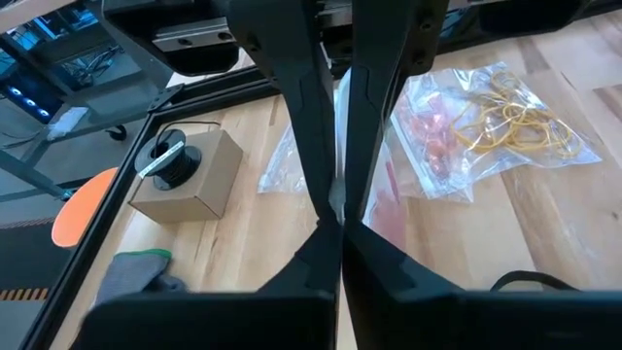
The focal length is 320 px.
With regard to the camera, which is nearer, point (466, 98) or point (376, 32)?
point (376, 32)

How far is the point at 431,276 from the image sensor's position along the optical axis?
6.5 centimetres

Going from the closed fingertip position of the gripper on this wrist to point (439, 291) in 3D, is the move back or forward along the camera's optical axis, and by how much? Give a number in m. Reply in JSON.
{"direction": "back", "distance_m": 0.052}

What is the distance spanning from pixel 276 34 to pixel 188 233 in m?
0.335

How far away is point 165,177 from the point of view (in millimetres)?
359

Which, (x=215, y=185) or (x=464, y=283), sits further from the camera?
(x=215, y=185)

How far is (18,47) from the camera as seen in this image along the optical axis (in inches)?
69.62

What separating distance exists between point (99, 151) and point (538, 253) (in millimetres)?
2717

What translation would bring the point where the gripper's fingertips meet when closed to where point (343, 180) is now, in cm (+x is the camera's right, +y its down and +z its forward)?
(0.0, -1.8, 0.0)

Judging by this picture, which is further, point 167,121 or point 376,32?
point 167,121

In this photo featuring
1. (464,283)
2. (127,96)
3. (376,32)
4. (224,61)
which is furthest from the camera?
(127,96)

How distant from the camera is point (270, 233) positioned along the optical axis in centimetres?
34.4

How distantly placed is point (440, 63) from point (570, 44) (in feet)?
0.457

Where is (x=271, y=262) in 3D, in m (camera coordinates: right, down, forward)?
(-0.042, 0.086, 0.323)

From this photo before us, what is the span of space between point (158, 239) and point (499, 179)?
391mm

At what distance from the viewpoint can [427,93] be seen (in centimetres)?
36.5

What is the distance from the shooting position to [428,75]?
0.380 metres

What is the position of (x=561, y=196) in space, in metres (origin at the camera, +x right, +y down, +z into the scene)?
(0.211, 0.016, 0.264)

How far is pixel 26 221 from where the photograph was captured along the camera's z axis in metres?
2.075

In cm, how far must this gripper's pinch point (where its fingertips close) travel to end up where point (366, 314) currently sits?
3.8

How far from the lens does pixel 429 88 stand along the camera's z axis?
0.368 metres

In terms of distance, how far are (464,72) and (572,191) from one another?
182mm

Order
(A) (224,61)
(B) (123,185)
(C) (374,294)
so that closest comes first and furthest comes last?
(C) (374,294)
(A) (224,61)
(B) (123,185)

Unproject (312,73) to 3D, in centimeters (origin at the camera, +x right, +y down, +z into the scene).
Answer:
(0.0, -3.5, 10.7)

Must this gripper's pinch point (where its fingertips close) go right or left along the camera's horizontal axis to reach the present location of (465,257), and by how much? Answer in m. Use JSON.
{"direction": "right", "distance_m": 0.117}

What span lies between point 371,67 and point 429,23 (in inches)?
1.17

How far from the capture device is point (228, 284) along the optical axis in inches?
12.74
